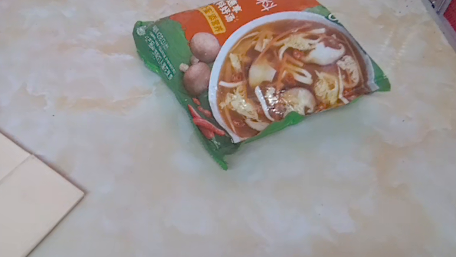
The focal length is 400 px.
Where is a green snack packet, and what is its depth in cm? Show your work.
Pixel: (260, 61)
Edges: (177, 97), (337, 19)
Size in pixels = √((337 - 177)² + (97 - 19)²) = 178 px
Physical size ≈ 10.4 cm
Distance from the camera = focal length · physical size / size in pixels = 400 · 10.4 / 178 = 23.4 cm
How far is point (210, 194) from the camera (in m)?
0.209
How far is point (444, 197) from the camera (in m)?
0.218
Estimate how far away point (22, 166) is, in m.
0.209
